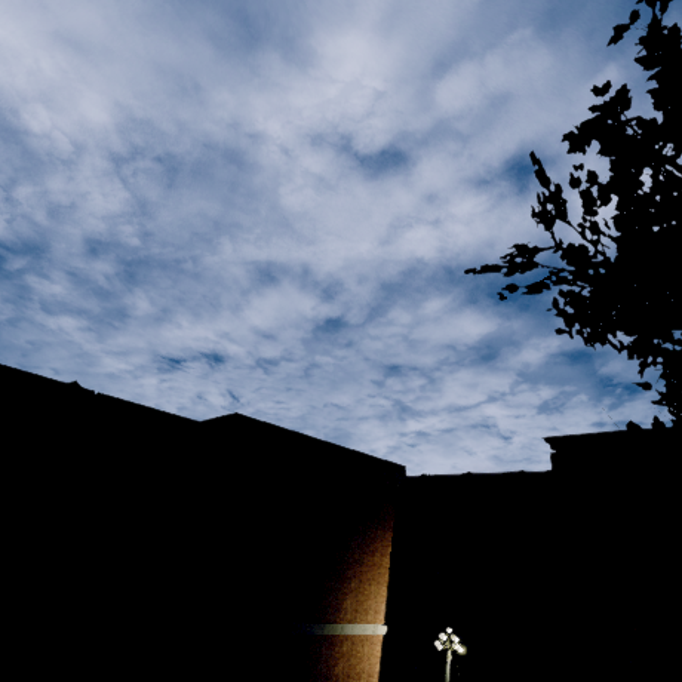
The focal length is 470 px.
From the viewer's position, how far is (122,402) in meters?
15.9

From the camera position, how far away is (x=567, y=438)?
3059 centimetres

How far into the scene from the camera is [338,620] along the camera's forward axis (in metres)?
19.7

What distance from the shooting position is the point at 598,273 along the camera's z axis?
14.0ft

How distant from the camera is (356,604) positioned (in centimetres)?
2039

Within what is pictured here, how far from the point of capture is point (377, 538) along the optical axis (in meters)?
21.9

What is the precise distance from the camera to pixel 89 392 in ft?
50.2

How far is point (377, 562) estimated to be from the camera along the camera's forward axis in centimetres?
2159
